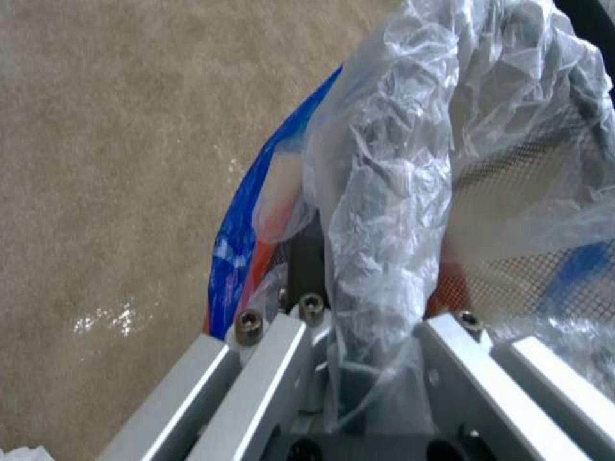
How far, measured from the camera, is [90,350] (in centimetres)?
39.1

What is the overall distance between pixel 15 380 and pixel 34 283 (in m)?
0.086

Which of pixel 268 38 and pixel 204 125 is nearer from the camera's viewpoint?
pixel 204 125

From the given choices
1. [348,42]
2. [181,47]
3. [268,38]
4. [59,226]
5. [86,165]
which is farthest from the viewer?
[348,42]

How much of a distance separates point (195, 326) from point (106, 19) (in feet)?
1.472

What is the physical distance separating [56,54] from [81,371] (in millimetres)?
380

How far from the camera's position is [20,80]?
0.459 meters

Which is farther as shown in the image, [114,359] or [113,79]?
[113,79]

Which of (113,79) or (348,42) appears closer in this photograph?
(113,79)

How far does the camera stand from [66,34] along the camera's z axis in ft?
1.689

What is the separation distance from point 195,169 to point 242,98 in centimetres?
17.4

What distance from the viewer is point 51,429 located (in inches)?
13.84

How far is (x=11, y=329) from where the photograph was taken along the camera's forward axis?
1.193 feet

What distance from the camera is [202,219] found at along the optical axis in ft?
1.704

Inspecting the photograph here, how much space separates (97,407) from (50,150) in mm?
280

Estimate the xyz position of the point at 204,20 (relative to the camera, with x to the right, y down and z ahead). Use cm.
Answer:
(-22.5, -33.6, 67.3)

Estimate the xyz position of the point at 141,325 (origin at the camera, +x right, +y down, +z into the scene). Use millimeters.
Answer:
(-229, 98, 427)

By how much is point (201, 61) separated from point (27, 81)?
0.908 feet

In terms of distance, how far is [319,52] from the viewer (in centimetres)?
83.1

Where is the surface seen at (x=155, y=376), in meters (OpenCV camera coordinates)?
(-0.204, 0.147, 0.416)

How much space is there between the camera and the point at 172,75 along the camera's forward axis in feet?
1.930

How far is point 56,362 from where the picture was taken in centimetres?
37.2

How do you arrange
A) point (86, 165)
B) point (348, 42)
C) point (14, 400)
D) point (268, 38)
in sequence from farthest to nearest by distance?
point (348, 42) → point (268, 38) → point (86, 165) → point (14, 400)
